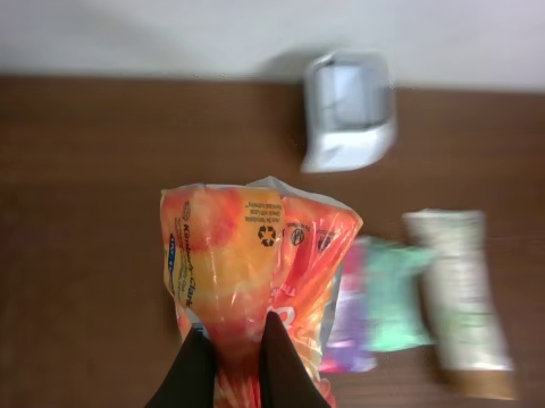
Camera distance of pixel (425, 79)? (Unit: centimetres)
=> 57.7 cm
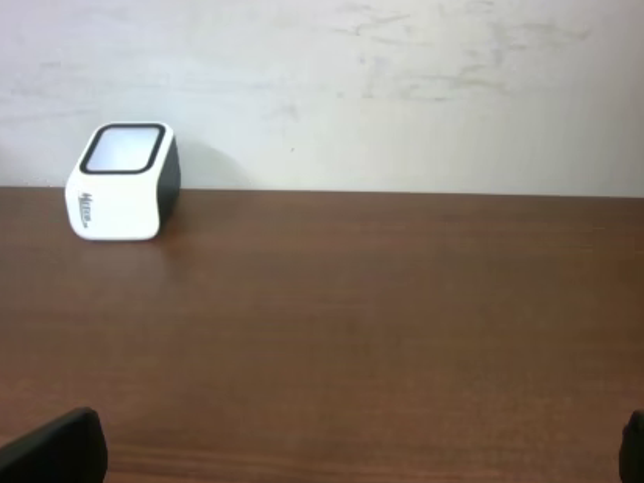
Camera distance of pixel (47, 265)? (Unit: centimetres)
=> 49.4 cm
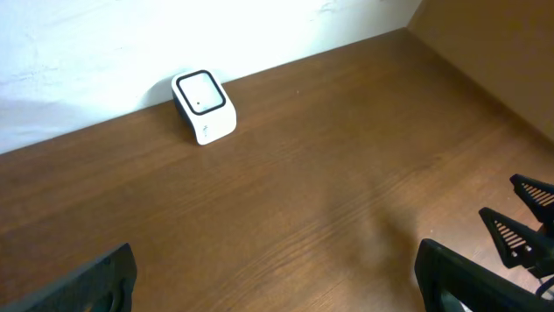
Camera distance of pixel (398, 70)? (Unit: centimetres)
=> 84.7 cm
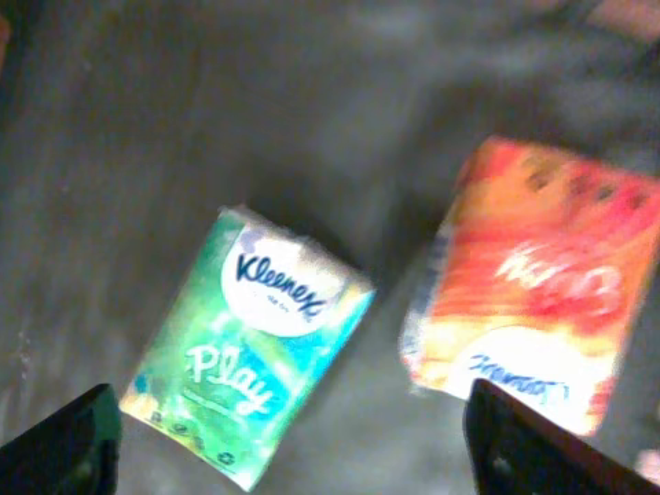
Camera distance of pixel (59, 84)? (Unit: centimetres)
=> 15.7 cm
